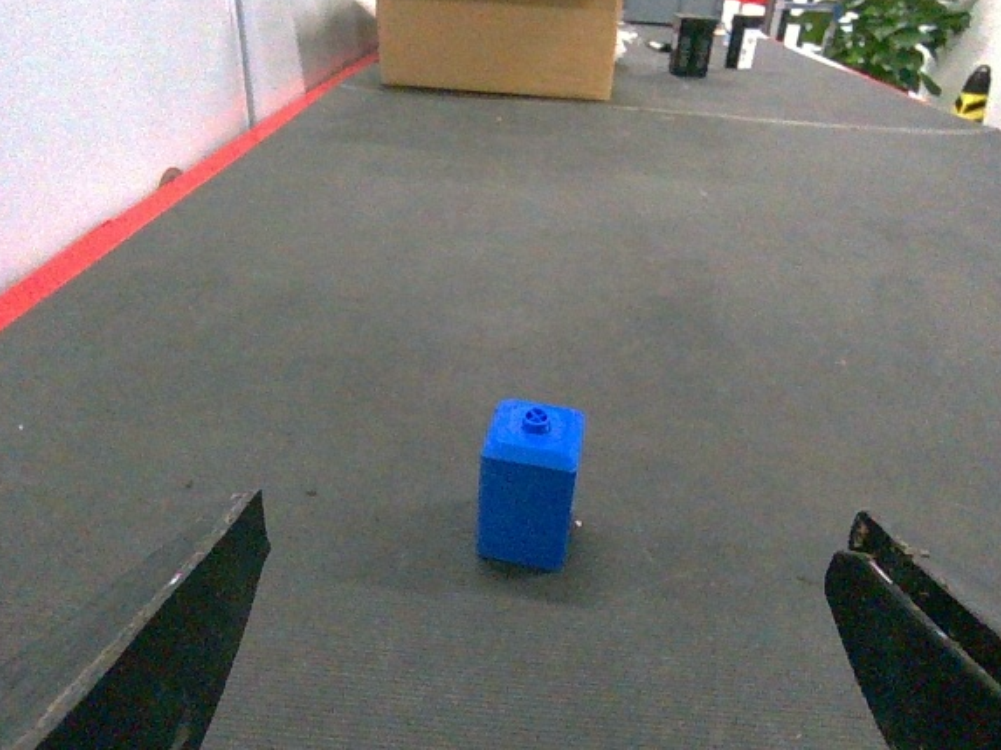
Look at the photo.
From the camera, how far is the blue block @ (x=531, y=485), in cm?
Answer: 33.1 centimetres
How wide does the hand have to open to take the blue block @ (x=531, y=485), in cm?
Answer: 4.6 centimetres
